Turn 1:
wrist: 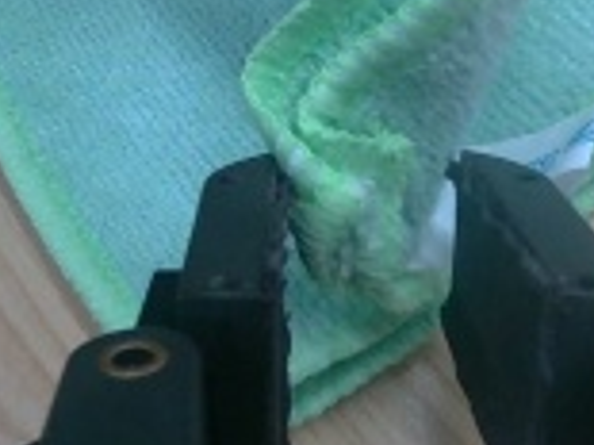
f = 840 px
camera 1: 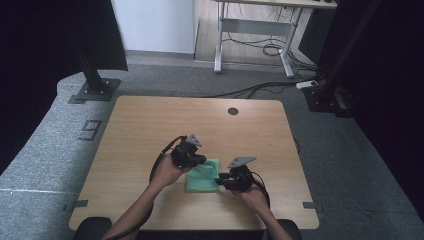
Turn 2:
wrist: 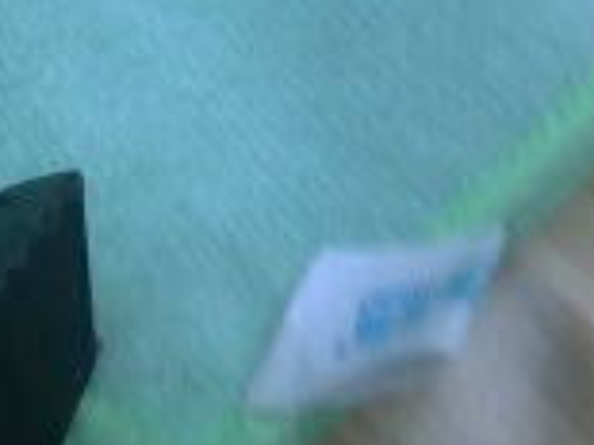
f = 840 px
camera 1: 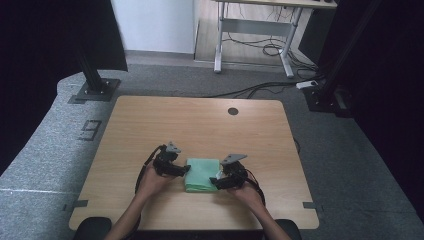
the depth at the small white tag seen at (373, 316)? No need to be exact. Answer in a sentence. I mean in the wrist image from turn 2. The small white tag seen at (373, 316) lies at roughly 106 millimetres from the camera.
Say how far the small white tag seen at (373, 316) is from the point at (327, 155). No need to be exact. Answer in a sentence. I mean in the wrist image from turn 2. In the real scene, the small white tag seen at (373, 316) and the point at (327, 155) are separated by 21 millimetres, point to point.
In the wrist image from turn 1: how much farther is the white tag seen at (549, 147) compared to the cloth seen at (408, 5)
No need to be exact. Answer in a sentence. The difference in camera distance, the white tag seen at (549, 147) minus the cloth seen at (408, 5), is 27 millimetres.
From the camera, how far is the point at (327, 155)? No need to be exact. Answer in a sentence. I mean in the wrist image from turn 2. The depth of the point at (327, 155) is 102 millimetres.
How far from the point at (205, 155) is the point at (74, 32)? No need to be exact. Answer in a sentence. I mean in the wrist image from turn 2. From the point at (74, 32) to the point at (205, 155) it is 27 millimetres.
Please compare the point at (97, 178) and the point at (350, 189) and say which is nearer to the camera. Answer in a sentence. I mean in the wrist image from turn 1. Of the point at (97, 178) and the point at (350, 189), the one in front from the camera's view is the point at (350, 189).
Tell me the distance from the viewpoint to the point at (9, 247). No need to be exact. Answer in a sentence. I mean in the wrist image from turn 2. Measured from the camera, the point at (9, 247) is 74 millimetres away.
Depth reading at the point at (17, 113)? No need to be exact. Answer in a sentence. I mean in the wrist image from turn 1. The point at (17, 113) has a depth from the camera of 155 millimetres.
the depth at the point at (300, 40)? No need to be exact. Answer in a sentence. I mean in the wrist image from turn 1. The scene depth at the point at (300, 40) is 86 millimetres.
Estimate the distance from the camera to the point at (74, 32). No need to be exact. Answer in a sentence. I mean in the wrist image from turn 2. Judging by eye, the point at (74, 32) is 109 millimetres from the camera.
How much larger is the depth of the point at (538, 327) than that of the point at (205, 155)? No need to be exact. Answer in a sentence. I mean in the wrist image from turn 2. Along the optical axis, the point at (538, 327) lies beyond the point at (205, 155) by 23 millimetres.
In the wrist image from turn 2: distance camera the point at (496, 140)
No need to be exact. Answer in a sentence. The scene depth at the point at (496, 140) is 112 millimetres.
